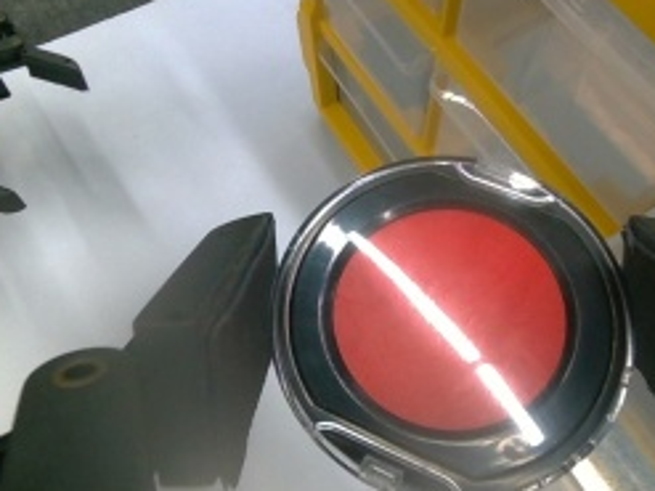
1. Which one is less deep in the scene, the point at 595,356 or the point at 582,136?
The point at 595,356
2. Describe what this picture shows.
Dark gripper fingers are on either side of a round clear-lidded case with a red centre, above a white surface with a yellow-framed unit of clear drawers behind it.
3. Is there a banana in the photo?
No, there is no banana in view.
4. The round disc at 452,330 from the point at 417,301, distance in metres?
0.007 m
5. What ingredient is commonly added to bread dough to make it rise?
Yeast
